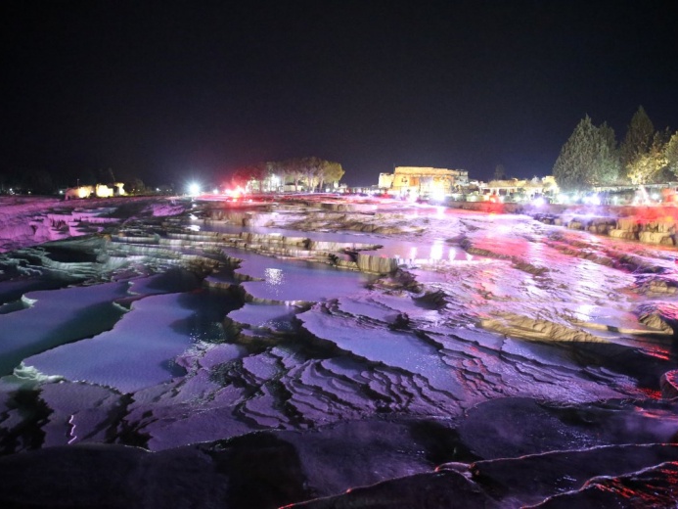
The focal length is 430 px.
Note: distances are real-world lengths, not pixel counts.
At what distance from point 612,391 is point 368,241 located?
12.0 meters

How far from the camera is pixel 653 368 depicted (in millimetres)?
6054

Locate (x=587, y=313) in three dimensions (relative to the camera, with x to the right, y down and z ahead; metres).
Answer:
(4.65, 1.11, 8.00)

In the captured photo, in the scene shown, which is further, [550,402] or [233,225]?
[233,225]

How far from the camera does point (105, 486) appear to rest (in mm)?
3318

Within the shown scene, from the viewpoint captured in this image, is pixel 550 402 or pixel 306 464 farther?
pixel 550 402

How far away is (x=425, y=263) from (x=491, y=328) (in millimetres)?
5068

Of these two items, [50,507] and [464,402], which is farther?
[464,402]

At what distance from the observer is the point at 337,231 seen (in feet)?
68.0

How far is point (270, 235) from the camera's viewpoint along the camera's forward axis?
683 inches

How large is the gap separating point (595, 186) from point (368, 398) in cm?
4651

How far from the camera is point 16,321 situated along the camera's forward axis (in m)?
8.24

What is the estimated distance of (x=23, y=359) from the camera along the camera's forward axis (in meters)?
6.43

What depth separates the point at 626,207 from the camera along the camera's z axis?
2408 centimetres

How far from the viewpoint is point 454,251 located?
15.0 meters

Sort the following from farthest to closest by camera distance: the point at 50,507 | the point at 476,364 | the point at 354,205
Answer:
the point at 354,205 → the point at 476,364 → the point at 50,507

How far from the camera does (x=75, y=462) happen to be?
360 centimetres

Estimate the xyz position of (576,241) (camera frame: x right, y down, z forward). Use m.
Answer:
(9.23, -0.51, 16.60)

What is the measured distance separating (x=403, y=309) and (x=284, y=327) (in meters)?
2.50

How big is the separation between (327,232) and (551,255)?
977cm

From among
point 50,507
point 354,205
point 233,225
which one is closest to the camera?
point 50,507

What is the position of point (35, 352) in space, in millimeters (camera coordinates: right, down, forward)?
(-4812, 1561, 6897)

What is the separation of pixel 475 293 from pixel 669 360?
3.80m
